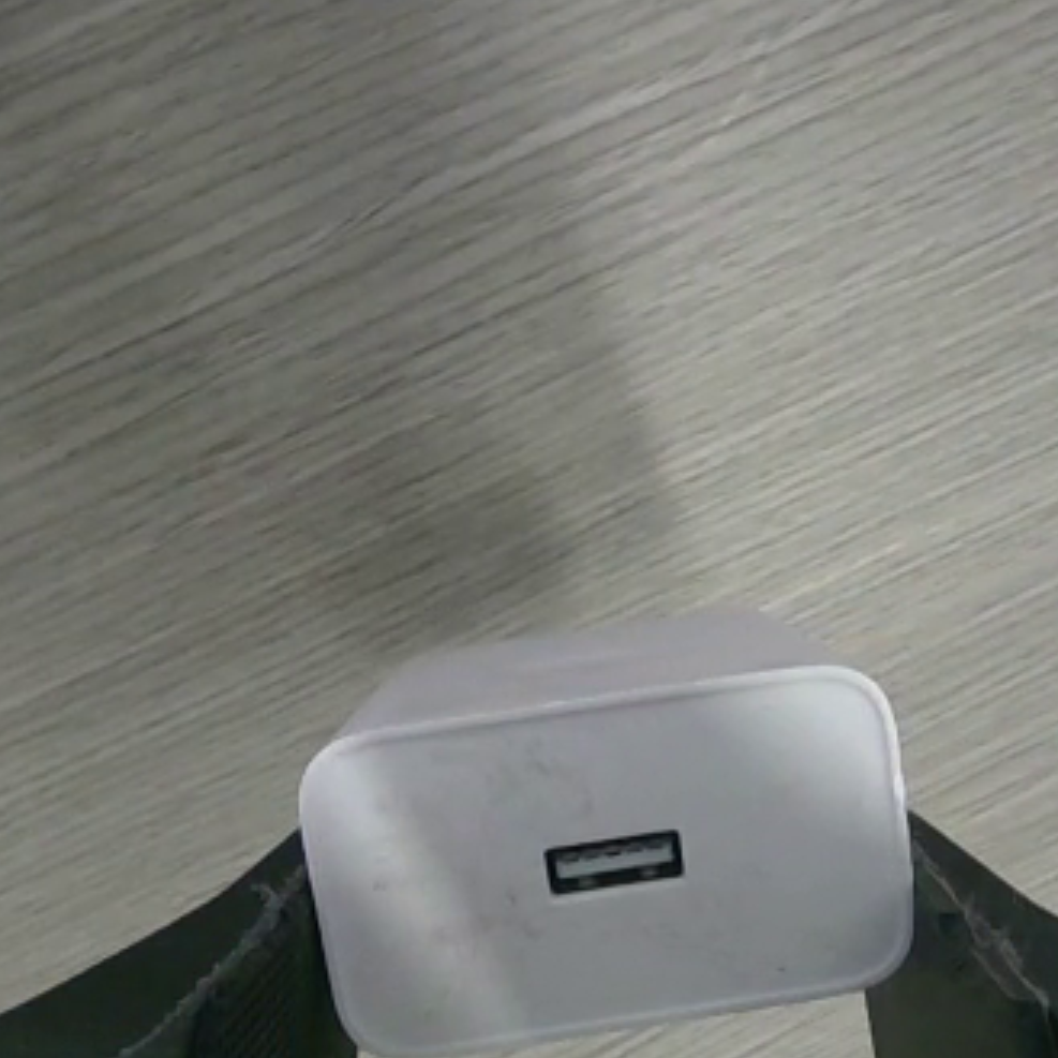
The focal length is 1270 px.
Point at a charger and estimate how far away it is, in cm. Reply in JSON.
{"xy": [615, 828], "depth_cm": 11.0}
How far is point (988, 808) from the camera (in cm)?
24.7
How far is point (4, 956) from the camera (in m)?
0.204
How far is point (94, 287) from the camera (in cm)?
17.2
